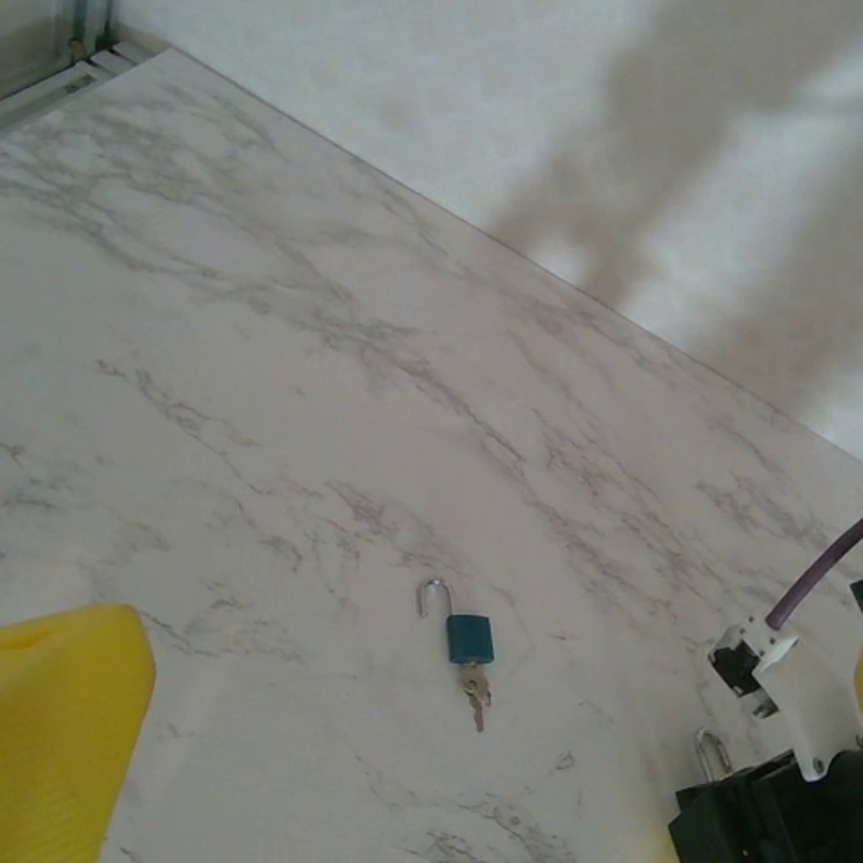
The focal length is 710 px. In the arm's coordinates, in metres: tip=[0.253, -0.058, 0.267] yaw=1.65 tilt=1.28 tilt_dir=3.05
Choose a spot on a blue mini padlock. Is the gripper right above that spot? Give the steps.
Blue mini padlock: pixel (470, 637)
Going straight down, the gripper lands: below the image
Offset right in the image ≈ 0.115 m
Offset up in the image ≈ 0.128 m
Image right, in the arm's axes = (cos(yaw), sin(yaw)) = (cos(1.65), sin(1.65)) = (-0.079, 0.997)
Image up, in the arm's axes = (-sin(yaw), cos(yaw)) = (-0.997, -0.079)
Move = offset right * image right + offset up * image up = 0.115 * (-0.079, 0.997) + 0.128 * (-0.997, -0.079) = (-0.137, 0.105) m
New position = tip + move = (0.253, -0.058) + (-0.137, 0.105) = (0.116, 0.047) m
Length of the move = sqrt((-0.137)^2 + 0.105^2) = 0.173 m
Lined up (within 0.02 m)? 0.173 >= 0.02, so no
